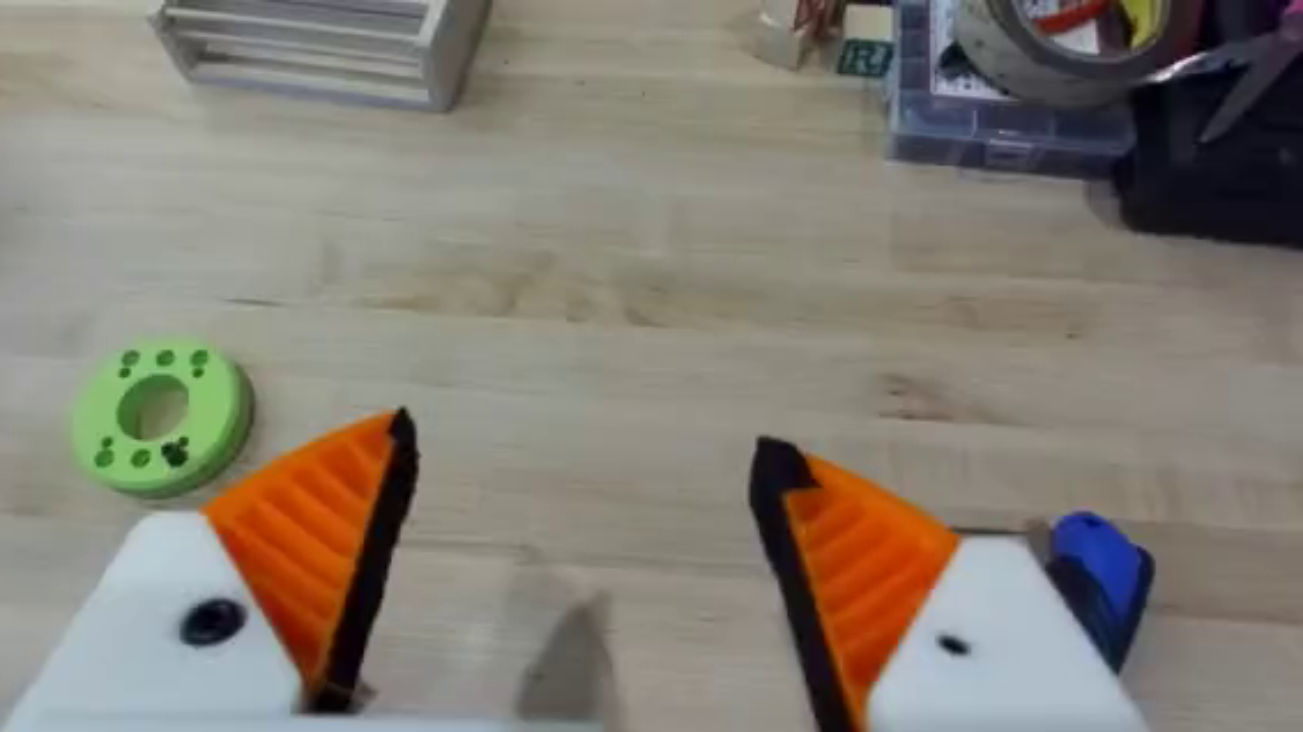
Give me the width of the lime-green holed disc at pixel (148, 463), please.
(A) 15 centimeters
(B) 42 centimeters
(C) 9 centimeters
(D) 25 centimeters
C
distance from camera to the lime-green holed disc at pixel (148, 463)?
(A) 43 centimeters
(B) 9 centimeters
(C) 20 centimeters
A
